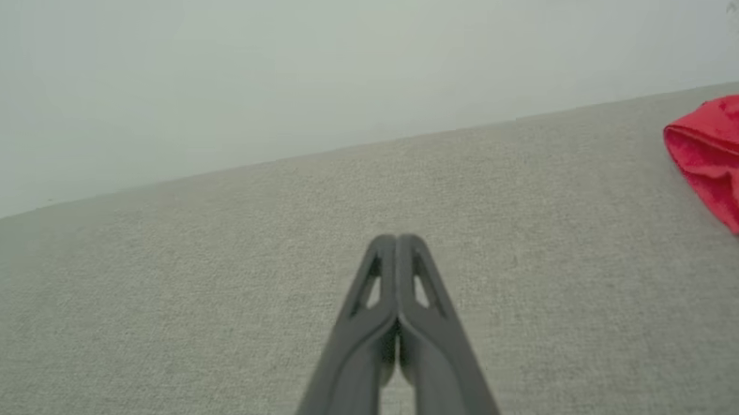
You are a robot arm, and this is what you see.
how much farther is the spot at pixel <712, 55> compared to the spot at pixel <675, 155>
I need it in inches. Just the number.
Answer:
10.2
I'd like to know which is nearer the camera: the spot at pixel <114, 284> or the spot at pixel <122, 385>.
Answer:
spot at pixel <122, 385>
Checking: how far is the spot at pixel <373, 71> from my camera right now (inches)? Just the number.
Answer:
25.2
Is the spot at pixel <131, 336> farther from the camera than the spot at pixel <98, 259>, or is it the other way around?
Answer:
spot at pixel <98, 259>
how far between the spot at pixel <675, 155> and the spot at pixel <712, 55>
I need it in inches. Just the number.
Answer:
14.9
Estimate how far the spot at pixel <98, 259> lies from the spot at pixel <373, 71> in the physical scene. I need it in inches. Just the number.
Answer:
16.1
